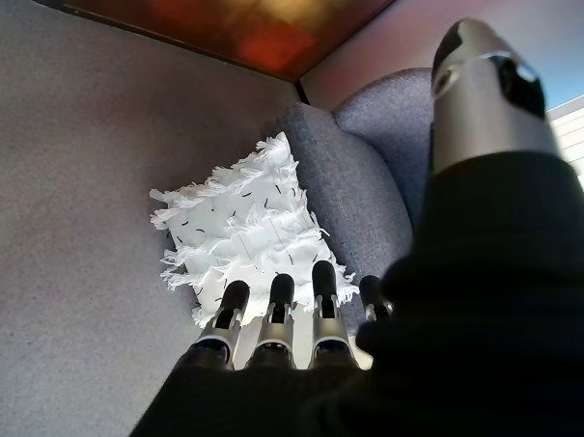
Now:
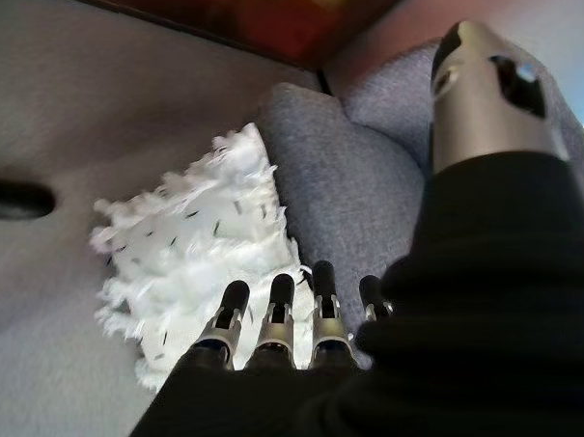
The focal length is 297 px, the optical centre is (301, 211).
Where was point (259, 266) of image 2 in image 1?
[295, 228]
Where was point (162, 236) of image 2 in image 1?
[223, 211]
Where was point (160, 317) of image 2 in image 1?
[224, 267]
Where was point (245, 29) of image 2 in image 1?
[240, 48]
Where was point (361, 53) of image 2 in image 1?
[333, 69]
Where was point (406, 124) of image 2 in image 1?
[378, 131]
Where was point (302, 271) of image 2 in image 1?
[321, 232]
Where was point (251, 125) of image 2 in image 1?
[282, 133]
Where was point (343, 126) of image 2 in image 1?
[336, 133]
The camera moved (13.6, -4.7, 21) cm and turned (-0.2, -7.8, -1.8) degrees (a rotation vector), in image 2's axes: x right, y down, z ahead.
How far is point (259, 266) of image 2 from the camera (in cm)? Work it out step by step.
Match in image 1: (295, 228)
Lens distortion: small
Without the rotation = (295, 228) rotated by (0.2, 7.8, 1.8) degrees = (335, 228)
Parallax in x = 335 - 259 = 76 px
Pixels from centre = 335 - 301 = 34 px
Depth = (focal length * move right - pixels from centre * move ahead) / parallax = (297 * 13.6 - 34 * 21) / 76 = (4039.2 - 714) / 76 = 3325.2 / 76 = 43.8 cm
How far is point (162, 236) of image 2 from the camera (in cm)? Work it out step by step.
Match in image 1: (223, 211)
Lens distortion: small
Without the rotation = (223, 211) rotated by (0.2, 7.8, 1.8) degrees = (265, 208)
Parallax in x = 265 - 162 = 103 px
Pixels from centre = 265 - 301 = -36 px
Depth = (focal length * move right - pixels from centre * move ahead) / parallax = (297 * 13.6 - (-36) * 21) / 103 = (4039.2 - (-756)) / 103 = 4795.2 / 103 = 46.6 cm
